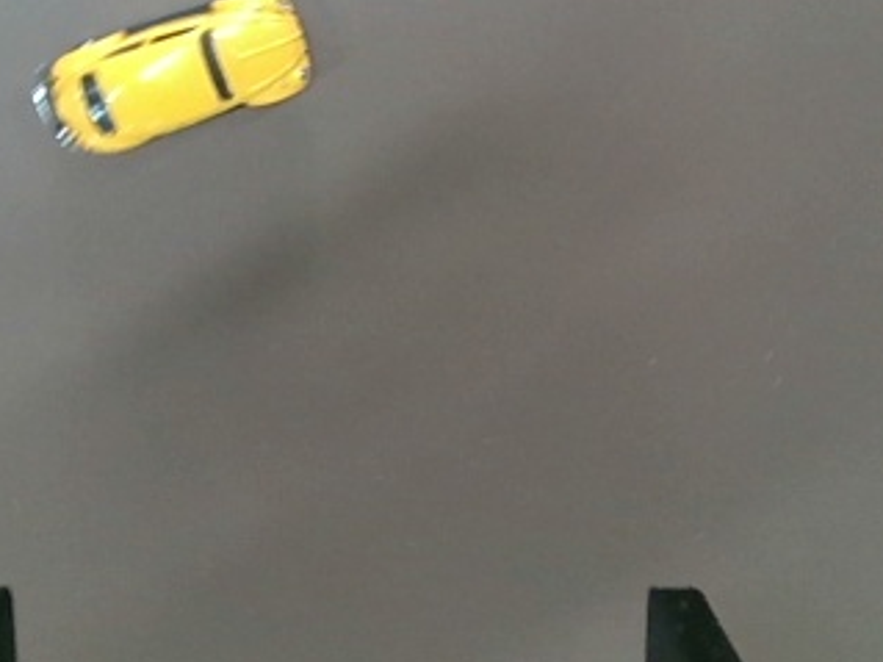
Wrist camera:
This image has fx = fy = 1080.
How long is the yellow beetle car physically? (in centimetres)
12 cm
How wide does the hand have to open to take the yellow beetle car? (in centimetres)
5 cm
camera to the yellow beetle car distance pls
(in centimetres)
43 cm
